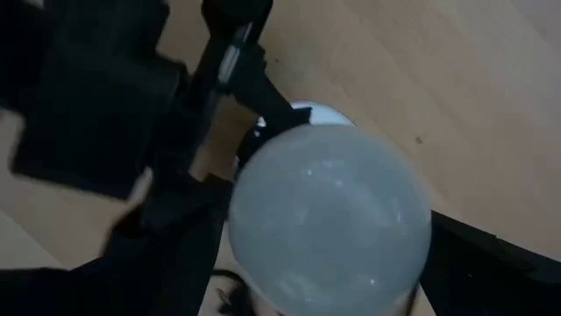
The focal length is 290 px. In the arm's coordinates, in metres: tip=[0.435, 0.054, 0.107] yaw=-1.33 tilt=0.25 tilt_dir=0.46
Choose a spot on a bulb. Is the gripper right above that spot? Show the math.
Bulb: at (330, 211)
Going straight down, the gripper lands at: (311, 208)
Error right in the picture ≈ 0.004 m
Error up in the picture ≈ 0.008 m
Picture right, in the arm's axes = (cos(yaw), sin(yaw)) = (cos(-1.33), sin(-1.33)) = (0.238, -0.971)
Picture up, in the arm's axes = (-sin(yaw), cos(yaw)) = (0.971, 0.238)
Move = error right × picture right + error up × picture up = 0.004 × (0.238, -0.971) + 0.008 × (0.971, 0.238) = (0.009, -0.002) m
Goal = tip + move = (0.435, 0.054) + (0.009, -0.002) = (0.444, 0.052) m
Distance to move = √(0.009² + (-0.002)²) = 0.009 m
Lined up (within 0.02 m)? 0.009 < 0.02, so yes
